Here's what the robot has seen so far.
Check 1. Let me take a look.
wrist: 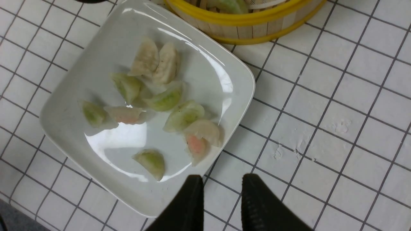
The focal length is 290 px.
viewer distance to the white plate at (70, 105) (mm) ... 417
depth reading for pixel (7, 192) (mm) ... 426
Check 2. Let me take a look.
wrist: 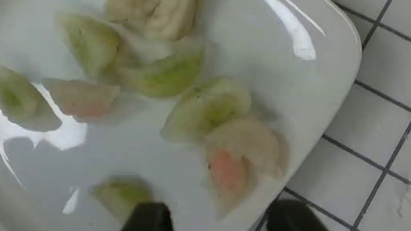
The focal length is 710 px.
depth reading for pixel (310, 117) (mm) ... 434
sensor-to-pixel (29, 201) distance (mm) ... 460
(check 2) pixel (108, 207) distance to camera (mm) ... 445
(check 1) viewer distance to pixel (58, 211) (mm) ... 410
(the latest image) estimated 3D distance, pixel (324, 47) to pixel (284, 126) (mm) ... 56
